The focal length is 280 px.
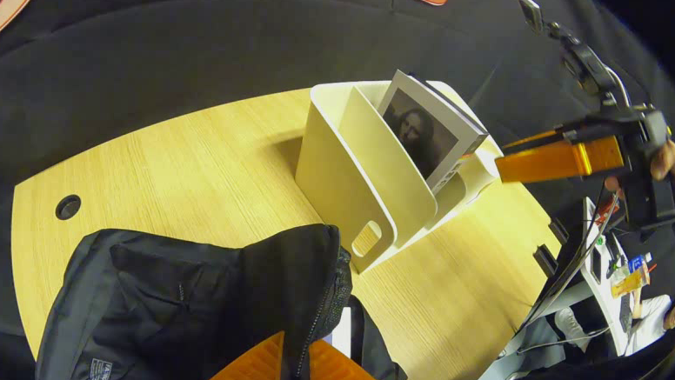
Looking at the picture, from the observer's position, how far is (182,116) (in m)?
0.538

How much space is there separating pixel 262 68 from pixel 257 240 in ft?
1.343

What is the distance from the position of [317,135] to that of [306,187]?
5.02 inches

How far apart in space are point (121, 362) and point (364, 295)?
371 millimetres

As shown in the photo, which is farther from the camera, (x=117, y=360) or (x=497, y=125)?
(x=497, y=125)

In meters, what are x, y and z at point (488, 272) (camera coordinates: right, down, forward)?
(0.328, 0.180, 0.505)

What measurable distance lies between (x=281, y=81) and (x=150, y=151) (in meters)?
0.343

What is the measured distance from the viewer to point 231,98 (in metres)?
0.573

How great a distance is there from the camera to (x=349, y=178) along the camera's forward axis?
0.355m

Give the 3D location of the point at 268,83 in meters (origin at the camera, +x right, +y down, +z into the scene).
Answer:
(-0.147, -0.286, 0.589)

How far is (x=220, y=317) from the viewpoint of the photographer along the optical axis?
27.8cm

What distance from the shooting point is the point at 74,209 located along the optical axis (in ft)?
1.136

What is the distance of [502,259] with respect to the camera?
54.0cm

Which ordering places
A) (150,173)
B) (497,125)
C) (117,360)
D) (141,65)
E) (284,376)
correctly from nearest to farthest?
(284,376), (117,360), (141,65), (150,173), (497,125)

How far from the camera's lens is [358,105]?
41.4 centimetres

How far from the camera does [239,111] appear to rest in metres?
0.591

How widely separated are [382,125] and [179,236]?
1.198 feet

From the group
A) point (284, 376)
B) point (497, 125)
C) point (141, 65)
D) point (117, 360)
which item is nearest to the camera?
point (284, 376)

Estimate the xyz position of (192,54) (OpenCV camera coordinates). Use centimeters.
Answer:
(-23.9, -28.9, 39.5)

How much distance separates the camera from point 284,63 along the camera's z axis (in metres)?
0.554

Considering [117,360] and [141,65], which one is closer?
[117,360]

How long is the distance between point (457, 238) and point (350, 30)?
559mm
